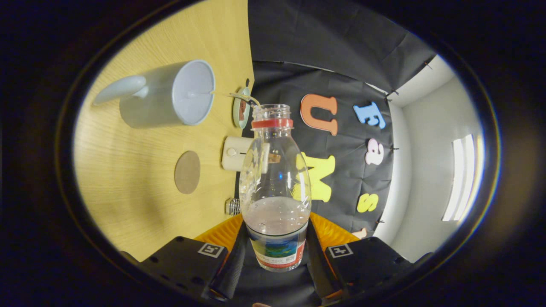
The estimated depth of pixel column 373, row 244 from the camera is 5.8 centimetres.
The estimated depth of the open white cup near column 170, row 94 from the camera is 7.6 centimetres.
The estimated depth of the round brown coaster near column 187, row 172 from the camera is 28.5 centimetres.
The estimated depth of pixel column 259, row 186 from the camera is 9.6 centimetres.
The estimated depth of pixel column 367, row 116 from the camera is 101.8 centimetres.
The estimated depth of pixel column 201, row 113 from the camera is 12.9 centimetres.
